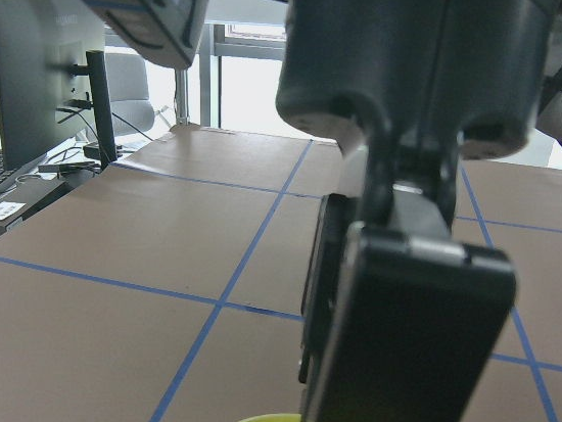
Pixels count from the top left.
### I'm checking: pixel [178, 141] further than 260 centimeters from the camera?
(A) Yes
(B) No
(B)

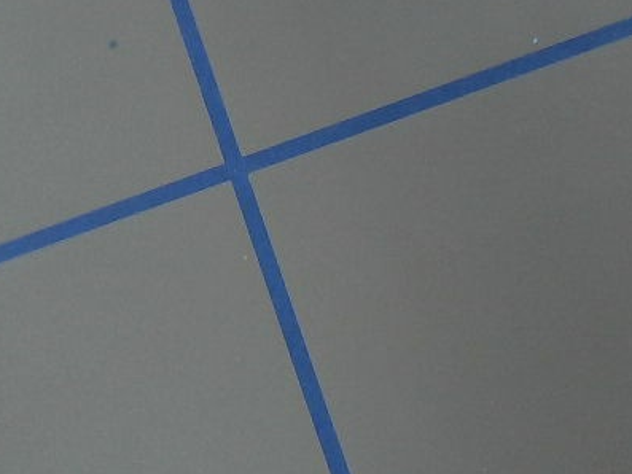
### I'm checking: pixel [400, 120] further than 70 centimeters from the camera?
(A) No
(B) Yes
(A)

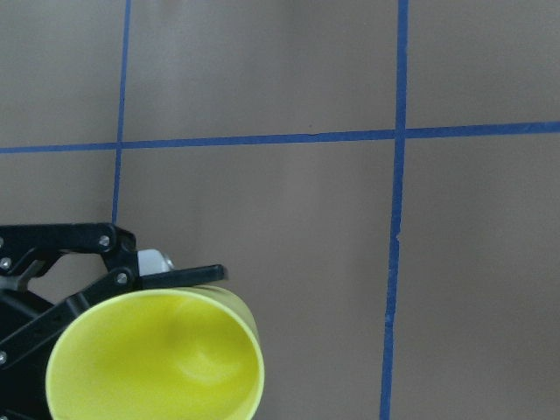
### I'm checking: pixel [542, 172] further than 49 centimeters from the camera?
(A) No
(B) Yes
(A)

